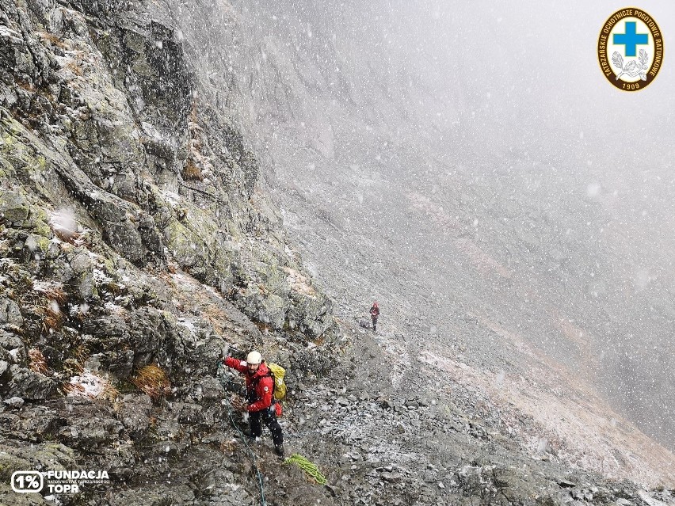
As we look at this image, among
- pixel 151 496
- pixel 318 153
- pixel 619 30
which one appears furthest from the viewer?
pixel 318 153

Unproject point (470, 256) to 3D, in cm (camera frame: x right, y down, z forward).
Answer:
(1484, 35, 4381)

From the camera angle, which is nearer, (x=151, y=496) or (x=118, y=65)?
(x=151, y=496)

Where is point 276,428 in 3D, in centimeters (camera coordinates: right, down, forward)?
(-119, 343, 771)

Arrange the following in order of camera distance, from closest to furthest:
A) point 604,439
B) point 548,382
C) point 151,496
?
point 151,496
point 604,439
point 548,382

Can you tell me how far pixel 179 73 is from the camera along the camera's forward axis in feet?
46.6

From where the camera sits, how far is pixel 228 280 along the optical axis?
473 inches

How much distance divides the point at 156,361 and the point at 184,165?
8.93m

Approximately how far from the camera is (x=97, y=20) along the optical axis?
12.0 metres

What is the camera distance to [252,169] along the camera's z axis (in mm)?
19953

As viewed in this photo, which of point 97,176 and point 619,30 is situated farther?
point 619,30

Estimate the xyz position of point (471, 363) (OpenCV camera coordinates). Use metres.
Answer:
(8.06, 6.66, 23.66)

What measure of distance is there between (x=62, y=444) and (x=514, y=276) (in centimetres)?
4483

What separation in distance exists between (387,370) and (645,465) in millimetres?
17058

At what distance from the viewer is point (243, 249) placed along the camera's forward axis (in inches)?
561

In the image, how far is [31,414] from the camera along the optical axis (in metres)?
5.25

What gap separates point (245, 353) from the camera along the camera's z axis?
999 centimetres

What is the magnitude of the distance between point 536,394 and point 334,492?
21.1 metres

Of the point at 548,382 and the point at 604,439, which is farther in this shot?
the point at 548,382

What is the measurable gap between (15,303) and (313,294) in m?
10.0

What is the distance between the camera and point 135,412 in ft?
21.3

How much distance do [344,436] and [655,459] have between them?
2414 cm

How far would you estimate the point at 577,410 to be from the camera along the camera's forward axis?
24.8 metres
